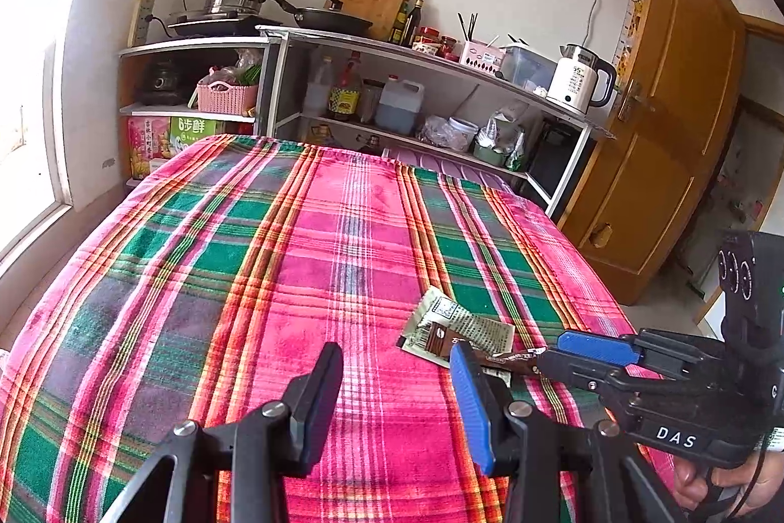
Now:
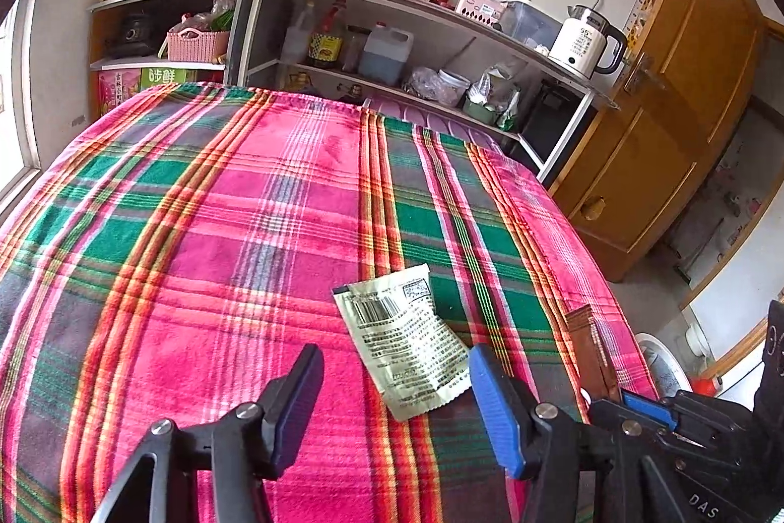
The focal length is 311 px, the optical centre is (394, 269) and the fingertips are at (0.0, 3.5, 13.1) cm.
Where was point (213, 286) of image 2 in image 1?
[316, 291]
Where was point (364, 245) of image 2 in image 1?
[419, 266]
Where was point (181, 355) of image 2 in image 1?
[299, 336]
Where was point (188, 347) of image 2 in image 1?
[305, 330]
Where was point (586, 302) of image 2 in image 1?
[590, 304]
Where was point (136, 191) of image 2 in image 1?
[229, 222]
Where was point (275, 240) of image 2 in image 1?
[355, 262]
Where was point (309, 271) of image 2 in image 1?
[384, 282]
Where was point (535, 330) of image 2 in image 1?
[549, 322]
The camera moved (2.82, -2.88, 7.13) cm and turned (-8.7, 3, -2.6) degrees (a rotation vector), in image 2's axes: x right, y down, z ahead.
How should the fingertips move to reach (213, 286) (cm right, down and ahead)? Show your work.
Same point in image 1: (316, 291)
Lens distortion: too large to triangulate
Depth ≈ 14.4 cm
Right of the camera ≈ -9.6 cm
Down from the camera ≈ 0.9 cm
From the fingertips = (right, down, depth) - fingertips = (-9.6, 0.9, 14.4) - (0.0, 3.5, 13.1) = (-9.6, -2.6, 1.3) cm
Between the fingers? no
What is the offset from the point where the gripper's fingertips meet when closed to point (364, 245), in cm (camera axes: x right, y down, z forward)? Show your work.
Same point in image 1: (419, 266)
Lens distortion: small
Without the rotation = (419, 266) rotated by (8.7, -3, 2.6) degrees = (404, 219)
Disparity in x = 404 - 364 = 40 px
Pixels from centre = 404 - 394 = 10 px
Depth = (focal length * move right - pixels from centre * move ahead) / disparity = (311 * 2.82 - 10 * 7.13) / 40 = (877.02 - 71.3) / 40 = 805.72 / 40 = 20.1 cm
Right of the camera = (x - centre x) * depth / focal length = (364 - 394) * 20.1 / 311 = -1.9 cm
Down from the camera = (y - centre y) * depth / focal length = (245 - 269) * 20.1 / 311 = -1.6 cm
From the fingertips = (right, down, depth) - fingertips = (-1.9, -1.6, 20.1) - (0.0, 3.5, 13.1) = (-1.9, -5.1, 7.0) cm
Between the fingers? no
